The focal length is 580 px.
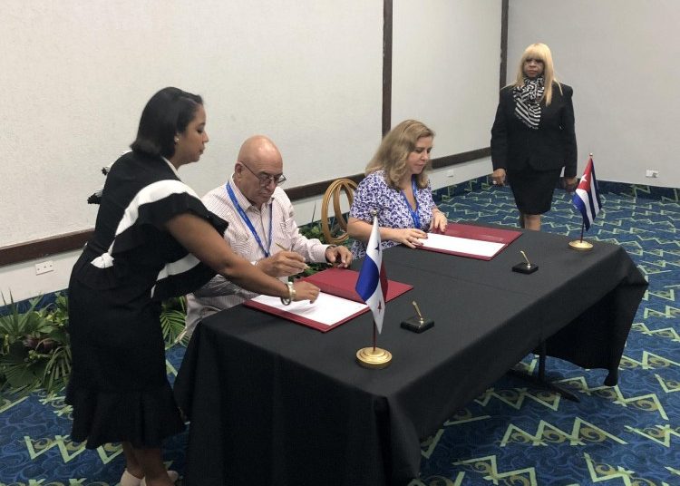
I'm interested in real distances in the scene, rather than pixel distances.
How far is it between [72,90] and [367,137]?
2992 mm

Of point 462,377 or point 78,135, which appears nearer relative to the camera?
point 462,377

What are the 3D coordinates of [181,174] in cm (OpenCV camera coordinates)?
(-115, -50, 422)

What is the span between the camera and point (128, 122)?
382 centimetres

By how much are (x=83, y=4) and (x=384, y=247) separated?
2.41 m

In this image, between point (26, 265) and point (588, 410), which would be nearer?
point (588, 410)

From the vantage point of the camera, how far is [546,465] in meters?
2.23

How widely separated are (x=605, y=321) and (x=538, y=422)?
1.82ft

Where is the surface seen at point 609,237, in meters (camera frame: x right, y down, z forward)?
(2.47, -0.05, 5.32)

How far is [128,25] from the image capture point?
12.2 feet

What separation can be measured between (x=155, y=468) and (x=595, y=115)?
6976mm

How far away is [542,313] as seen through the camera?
6.16ft

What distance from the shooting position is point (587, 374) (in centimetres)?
290

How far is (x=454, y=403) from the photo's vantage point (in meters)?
1.53

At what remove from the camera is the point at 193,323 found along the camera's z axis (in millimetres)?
2266

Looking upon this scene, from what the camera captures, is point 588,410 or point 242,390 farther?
point 588,410

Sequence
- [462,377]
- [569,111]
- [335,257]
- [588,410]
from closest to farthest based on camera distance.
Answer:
[462,377]
[335,257]
[588,410]
[569,111]

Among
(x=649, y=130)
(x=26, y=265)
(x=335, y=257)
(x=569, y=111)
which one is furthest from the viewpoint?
(x=649, y=130)

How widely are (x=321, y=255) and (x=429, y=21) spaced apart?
4.93 meters

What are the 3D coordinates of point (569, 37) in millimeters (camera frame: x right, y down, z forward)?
(2878, -2571, 7285)

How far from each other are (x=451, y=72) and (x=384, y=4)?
157cm

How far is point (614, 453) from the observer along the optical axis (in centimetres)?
229

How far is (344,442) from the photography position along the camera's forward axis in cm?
138
